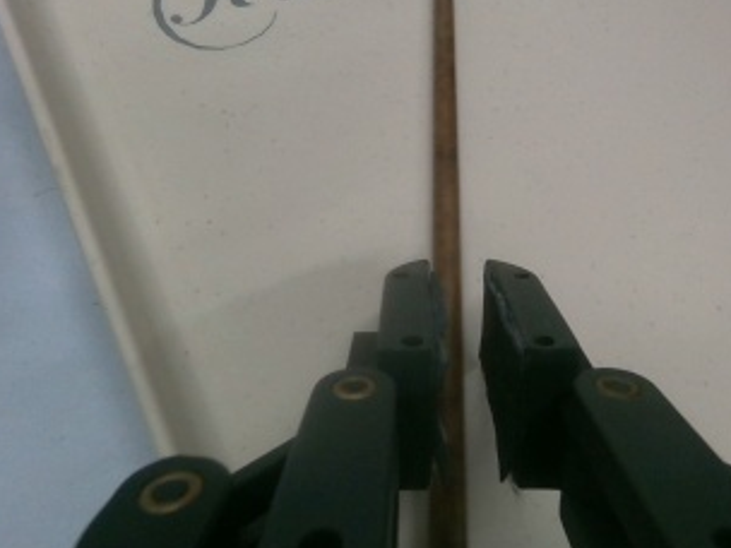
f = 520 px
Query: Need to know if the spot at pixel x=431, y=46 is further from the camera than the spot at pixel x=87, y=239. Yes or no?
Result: Yes
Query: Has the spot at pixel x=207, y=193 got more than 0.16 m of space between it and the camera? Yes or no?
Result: No
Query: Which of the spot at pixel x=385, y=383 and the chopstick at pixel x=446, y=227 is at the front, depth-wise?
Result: spot at pixel x=385, y=383
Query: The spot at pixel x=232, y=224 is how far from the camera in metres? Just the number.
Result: 0.115
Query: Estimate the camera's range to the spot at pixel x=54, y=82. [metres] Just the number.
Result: 0.117
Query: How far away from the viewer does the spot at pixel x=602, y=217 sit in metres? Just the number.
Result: 0.132
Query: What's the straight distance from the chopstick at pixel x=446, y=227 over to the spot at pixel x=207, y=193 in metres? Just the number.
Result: 0.053
